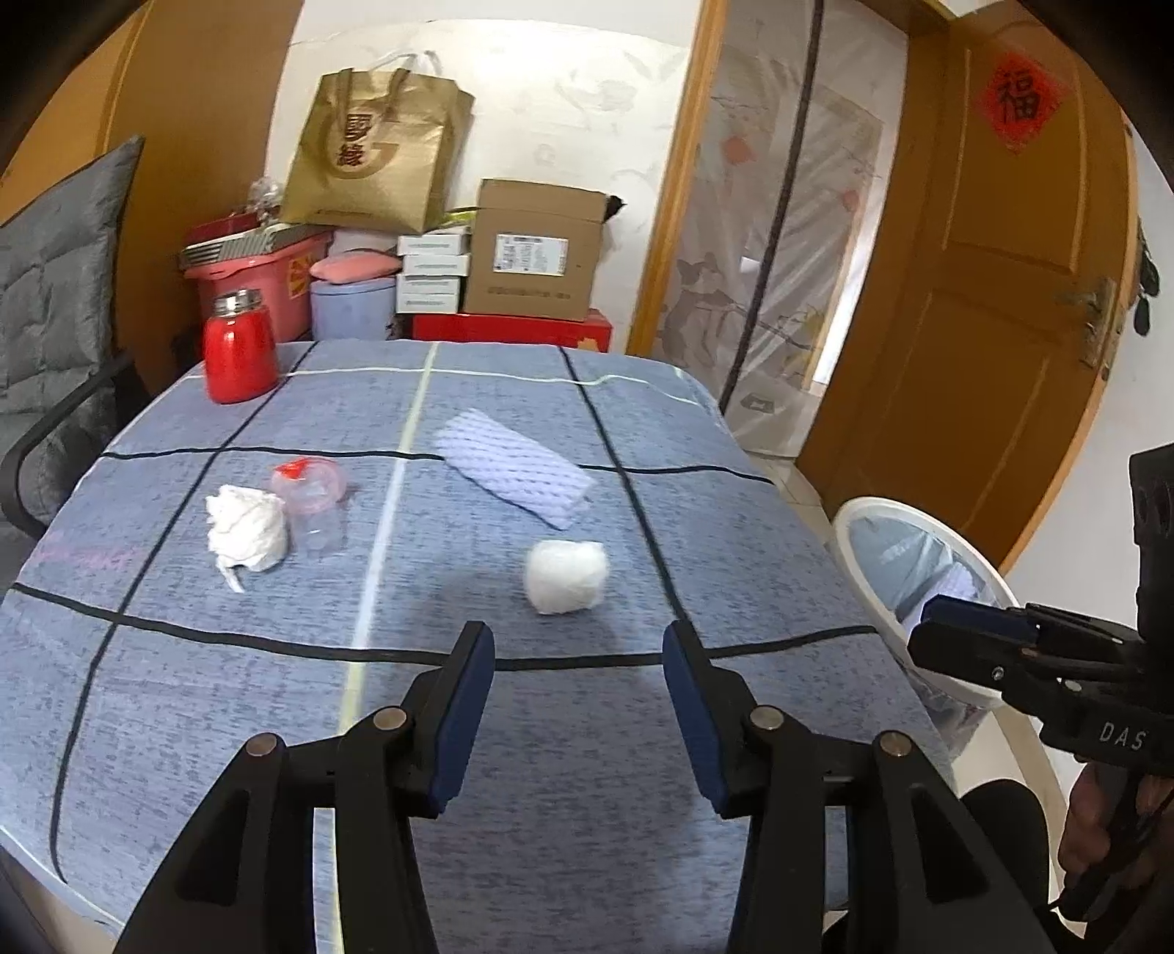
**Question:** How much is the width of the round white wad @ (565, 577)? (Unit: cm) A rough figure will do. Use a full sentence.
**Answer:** To fit around the round white wad @ (565, 577), the fingers should spread 4 cm.

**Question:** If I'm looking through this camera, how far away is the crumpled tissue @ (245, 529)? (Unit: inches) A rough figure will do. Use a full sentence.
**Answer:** The camera sees the crumpled tissue @ (245, 529) at a depth of 7 in.

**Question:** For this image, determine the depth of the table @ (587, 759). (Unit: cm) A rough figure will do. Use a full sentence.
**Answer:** The z-distance from the camera to the table @ (587, 759) is 15 cm.

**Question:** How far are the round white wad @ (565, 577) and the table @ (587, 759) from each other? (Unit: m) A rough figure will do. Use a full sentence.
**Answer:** In the real scene, the round white wad @ (565, 577) and the table @ (587, 759) are separated by 0.08 m, point to point.

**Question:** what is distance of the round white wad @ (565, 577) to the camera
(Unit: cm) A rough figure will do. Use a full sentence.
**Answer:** The depth of the round white wad @ (565, 577) is 20 cm.

